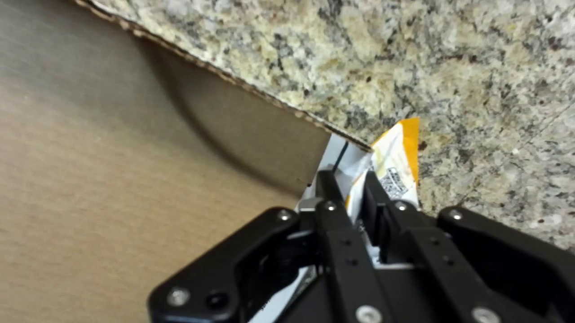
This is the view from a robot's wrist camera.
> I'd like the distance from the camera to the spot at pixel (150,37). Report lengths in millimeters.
157 millimeters
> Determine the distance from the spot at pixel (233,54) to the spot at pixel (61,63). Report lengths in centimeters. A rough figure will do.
8 centimeters
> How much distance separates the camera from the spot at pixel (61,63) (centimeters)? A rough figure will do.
15 centimeters
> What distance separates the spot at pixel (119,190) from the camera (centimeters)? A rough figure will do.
18 centimeters
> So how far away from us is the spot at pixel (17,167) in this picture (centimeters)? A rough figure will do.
17 centimeters
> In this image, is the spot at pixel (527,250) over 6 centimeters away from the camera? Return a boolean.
true
